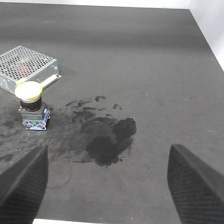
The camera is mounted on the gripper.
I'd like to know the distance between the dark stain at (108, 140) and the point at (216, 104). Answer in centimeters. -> 21.9
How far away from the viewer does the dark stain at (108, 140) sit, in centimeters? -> 36.7
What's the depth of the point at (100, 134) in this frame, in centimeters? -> 37.7
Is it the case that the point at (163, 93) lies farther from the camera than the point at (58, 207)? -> yes
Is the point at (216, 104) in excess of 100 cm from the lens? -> no
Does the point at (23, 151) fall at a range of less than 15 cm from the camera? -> no
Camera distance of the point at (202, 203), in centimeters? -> 8.6
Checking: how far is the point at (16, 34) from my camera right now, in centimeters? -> 63.2
